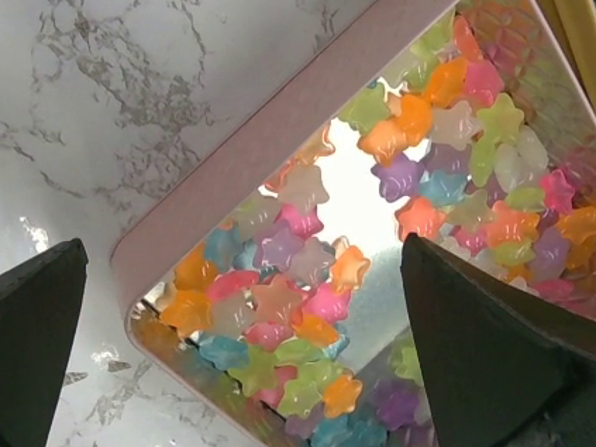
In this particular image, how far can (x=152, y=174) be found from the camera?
20.5cm

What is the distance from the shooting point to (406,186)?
0.774 ft

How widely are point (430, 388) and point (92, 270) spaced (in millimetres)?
135

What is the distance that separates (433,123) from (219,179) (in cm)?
9.3

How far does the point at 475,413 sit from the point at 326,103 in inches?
4.28

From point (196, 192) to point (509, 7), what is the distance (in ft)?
0.414

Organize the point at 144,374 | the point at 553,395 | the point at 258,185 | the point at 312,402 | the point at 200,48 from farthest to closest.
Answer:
the point at 312,402
the point at 144,374
the point at 200,48
the point at 258,185
the point at 553,395

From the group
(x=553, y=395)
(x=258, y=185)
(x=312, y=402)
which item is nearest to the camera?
(x=553, y=395)

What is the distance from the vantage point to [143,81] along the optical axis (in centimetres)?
19.2

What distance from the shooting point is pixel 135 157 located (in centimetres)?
20.0

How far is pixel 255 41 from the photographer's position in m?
0.202

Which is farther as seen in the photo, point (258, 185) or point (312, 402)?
point (312, 402)

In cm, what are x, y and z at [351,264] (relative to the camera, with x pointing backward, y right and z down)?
(-24.0, 2.2, 1.7)

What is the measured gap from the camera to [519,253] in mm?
266

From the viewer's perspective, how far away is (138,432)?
24.2cm

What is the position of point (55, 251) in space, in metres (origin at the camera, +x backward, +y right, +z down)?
(-0.128, -0.058, 0.007)

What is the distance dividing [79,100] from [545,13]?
0.171 m

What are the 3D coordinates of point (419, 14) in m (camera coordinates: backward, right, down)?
(-0.184, 0.040, -0.070)

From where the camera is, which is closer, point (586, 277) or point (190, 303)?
point (190, 303)

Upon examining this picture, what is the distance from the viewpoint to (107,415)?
0.234 metres

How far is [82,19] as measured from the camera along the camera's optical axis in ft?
0.581

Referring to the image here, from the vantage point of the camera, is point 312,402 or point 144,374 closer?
point 144,374

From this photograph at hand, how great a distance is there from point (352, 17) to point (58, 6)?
4.29 inches
